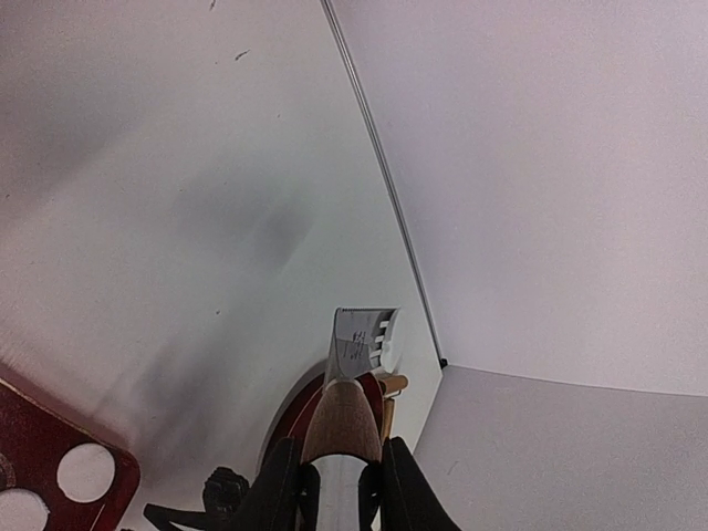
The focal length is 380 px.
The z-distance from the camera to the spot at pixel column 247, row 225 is 37.4 cm.
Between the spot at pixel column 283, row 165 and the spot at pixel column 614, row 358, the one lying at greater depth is the spot at pixel column 614, row 358.
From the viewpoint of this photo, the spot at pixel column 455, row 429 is 92.3 cm away.
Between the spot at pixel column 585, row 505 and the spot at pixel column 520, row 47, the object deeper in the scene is the spot at pixel column 585, row 505.
